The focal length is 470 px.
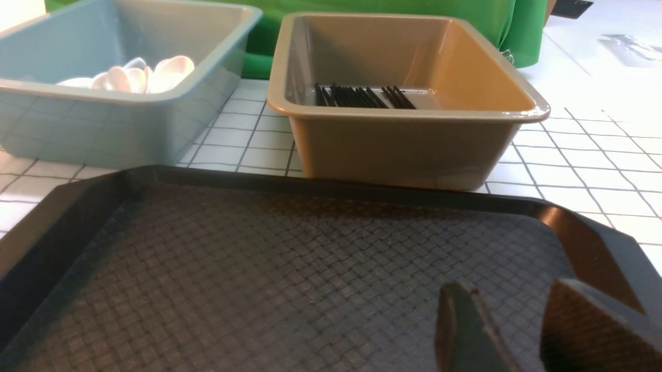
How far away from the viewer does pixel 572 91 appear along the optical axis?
0.670m

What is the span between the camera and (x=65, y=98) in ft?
1.230

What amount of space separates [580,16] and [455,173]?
0.865 meters

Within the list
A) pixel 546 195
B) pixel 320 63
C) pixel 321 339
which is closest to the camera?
pixel 321 339

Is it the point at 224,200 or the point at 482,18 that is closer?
the point at 224,200

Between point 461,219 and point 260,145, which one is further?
point 260,145

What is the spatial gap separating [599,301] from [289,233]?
0.301 meters

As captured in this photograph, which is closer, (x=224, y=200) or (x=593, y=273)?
(x=593, y=273)

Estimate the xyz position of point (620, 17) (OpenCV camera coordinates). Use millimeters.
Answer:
(627, -397, 1054)

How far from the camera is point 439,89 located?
24.57 inches

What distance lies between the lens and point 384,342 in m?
0.289

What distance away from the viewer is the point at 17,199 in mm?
397

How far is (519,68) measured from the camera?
0.738 m

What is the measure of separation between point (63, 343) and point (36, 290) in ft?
0.155

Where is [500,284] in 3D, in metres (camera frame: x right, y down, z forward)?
(0.113, 0.064, 0.334)

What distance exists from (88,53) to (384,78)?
380mm

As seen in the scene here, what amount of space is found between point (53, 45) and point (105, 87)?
88 millimetres

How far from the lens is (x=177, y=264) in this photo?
338 millimetres

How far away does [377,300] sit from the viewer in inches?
12.48

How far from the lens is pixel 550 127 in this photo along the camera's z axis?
1.854 ft

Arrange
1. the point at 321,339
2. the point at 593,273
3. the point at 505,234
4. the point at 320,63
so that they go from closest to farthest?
1. the point at 321,339
2. the point at 593,273
3. the point at 505,234
4. the point at 320,63

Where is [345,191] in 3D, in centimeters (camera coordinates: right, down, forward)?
(0.4, -0.2, 41.4)

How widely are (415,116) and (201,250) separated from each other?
0.628 ft
